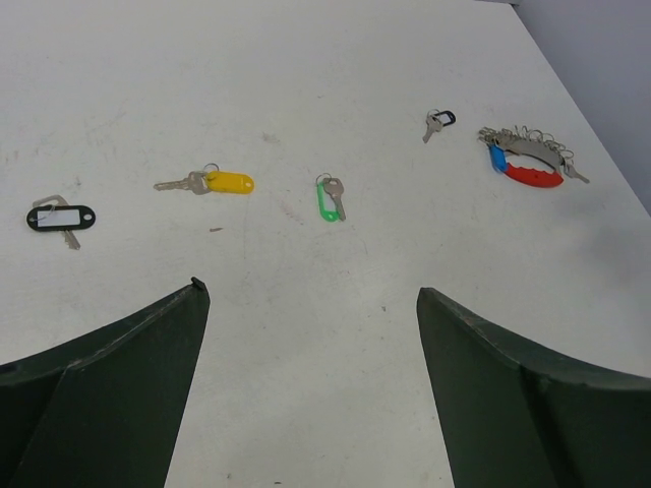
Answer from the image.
Q1. Does moving the bare silver key at 333,187 leftward, as the camera sees it, eat into the gap between it and the yellow key at 222,182?
A1. yes

Q2. Which way should I push the yellow key at 222,182 to get it closer to the bare silver key at 333,187: right or left, from the camera's view?
A2. right

